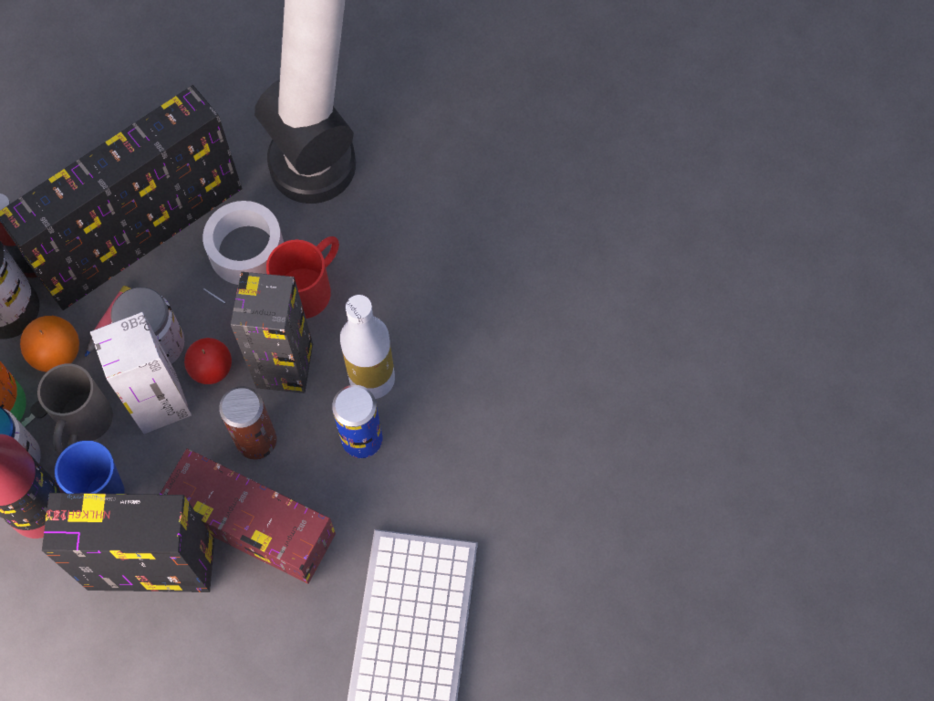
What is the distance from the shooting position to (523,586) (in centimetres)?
177.0

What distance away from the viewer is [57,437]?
1756 mm

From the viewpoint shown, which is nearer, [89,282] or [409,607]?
[409,607]

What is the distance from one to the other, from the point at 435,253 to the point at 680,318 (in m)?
0.341

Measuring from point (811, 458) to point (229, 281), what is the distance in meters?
0.800

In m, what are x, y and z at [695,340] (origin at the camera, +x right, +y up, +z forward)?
(0.302, 0.014, 1.891)

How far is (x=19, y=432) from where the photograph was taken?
174.7 cm

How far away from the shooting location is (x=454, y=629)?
173.3 centimetres

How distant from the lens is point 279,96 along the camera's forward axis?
1.826 meters

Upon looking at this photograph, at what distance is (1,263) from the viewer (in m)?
1.764

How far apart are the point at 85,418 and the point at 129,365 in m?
0.152

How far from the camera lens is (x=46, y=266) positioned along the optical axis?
180.4cm

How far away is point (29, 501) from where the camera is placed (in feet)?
5.525

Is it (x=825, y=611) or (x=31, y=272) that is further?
(x=31, y=272)

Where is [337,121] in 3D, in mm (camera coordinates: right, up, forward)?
(-168, 295, 1846)

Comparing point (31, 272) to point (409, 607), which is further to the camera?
point (31, 272)

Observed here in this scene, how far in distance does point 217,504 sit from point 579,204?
2.113 feet
